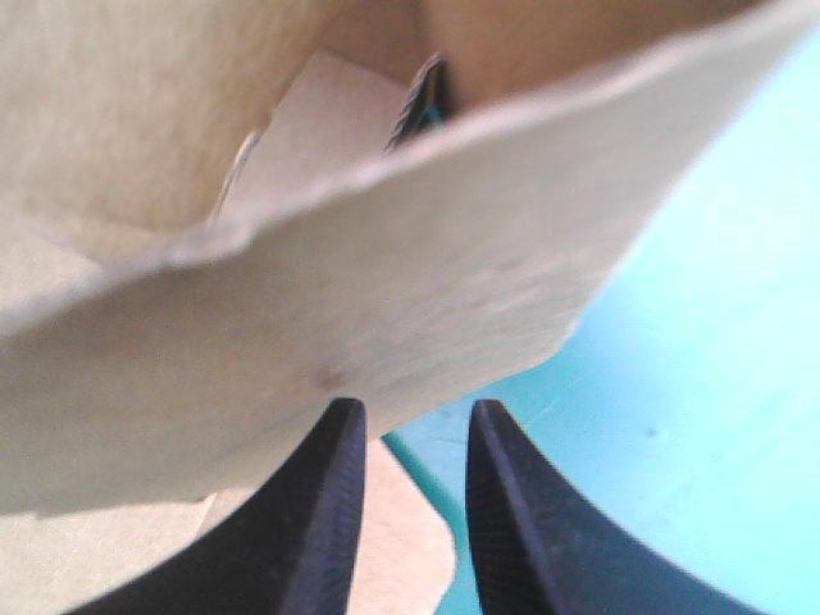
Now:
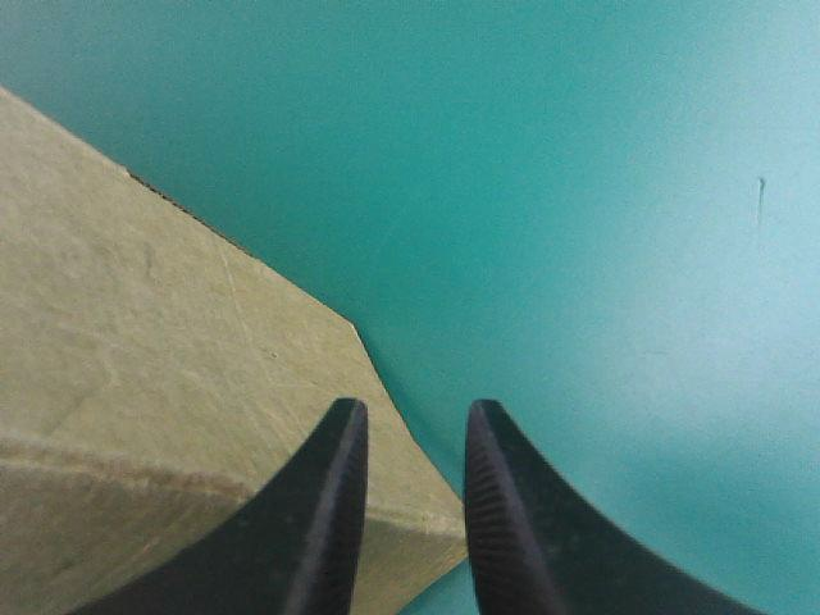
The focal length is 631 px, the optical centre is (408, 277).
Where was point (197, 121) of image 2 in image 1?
out of view
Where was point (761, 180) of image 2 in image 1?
out of view
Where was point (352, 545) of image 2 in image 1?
on the gripper
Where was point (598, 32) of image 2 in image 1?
out of view
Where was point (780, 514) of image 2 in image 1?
out of view
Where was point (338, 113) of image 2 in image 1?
out of view
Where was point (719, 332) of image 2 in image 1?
out of view
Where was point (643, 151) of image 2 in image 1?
out of view
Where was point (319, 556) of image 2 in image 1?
on the gripper
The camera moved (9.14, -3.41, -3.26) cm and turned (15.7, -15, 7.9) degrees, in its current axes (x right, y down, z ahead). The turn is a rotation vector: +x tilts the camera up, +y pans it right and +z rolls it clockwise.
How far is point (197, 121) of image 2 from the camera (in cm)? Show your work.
Same point in image 1: out of view, so can't triangulate
Estimated depth ≈ 35.6 cm
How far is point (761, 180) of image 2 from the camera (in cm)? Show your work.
Same point in image 1: out of view, so can't triangulate
Estimated depth ≈ 21.2 cm
